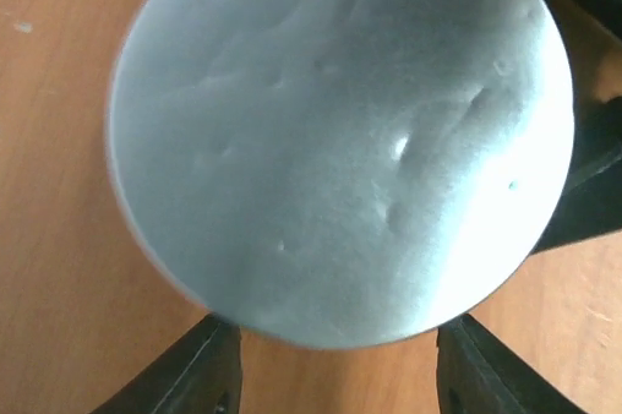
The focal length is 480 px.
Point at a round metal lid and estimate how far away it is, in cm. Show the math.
Location: (339, 114)
Edges: (125, 44), (560, 190)
Apparent size = sqrt((560 - 125)^2 + (190 - 44)^2) = 459 px
Real size: about 7.8 cm
Depth = focal length * real size / apparent size = 480 * 7.8 / 459 = 8.2 cm
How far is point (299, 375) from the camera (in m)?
0.141
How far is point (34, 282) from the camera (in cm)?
15.2
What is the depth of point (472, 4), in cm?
8.1
